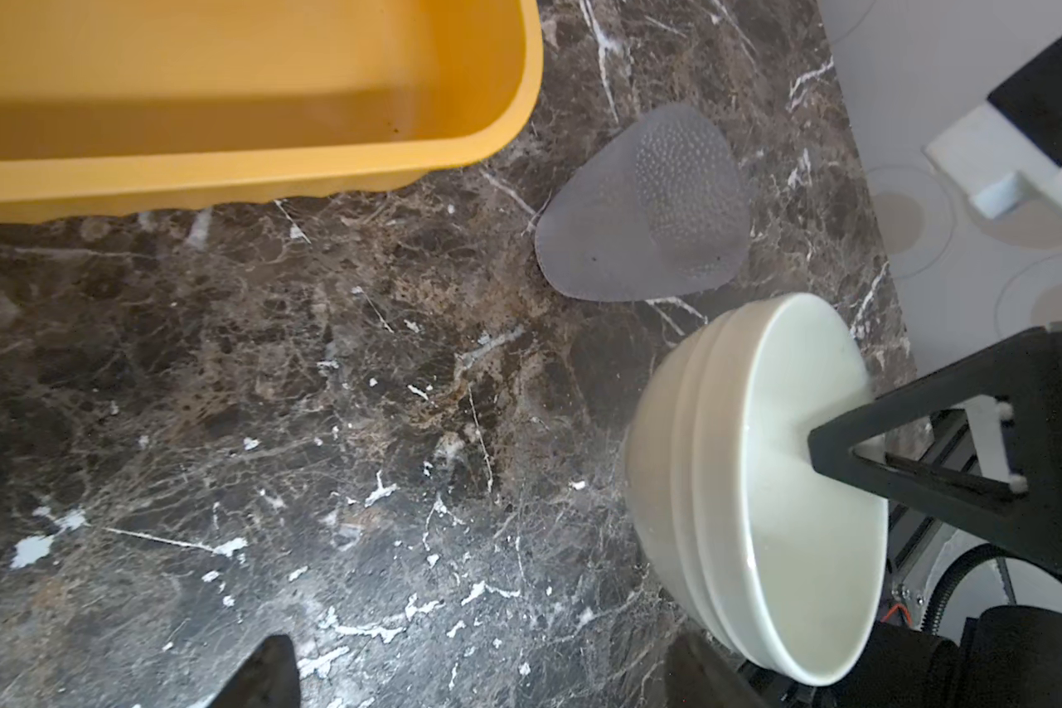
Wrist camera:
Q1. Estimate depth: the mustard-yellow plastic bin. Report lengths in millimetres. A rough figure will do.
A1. 212

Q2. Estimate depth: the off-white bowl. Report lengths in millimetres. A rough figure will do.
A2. 225

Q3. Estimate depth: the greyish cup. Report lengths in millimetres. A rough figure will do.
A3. 215

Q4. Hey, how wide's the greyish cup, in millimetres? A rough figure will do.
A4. 67

